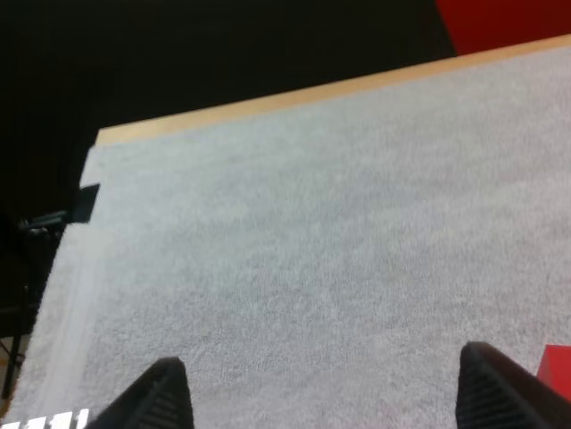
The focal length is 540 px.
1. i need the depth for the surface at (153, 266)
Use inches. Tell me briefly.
Looks like 20.5 inches.
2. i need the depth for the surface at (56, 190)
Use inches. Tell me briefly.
Looks like 43.9 inches.
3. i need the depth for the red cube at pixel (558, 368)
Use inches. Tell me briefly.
Looks like 11.4 inches.
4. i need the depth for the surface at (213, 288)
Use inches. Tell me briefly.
Looks like 19.1 inches.
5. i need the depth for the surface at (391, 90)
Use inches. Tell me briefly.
Looks like 27.5 inches.
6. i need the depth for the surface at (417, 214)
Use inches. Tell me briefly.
Looks like 20.2 inches.
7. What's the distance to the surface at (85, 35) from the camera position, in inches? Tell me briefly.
Maybe 37.0 inches.
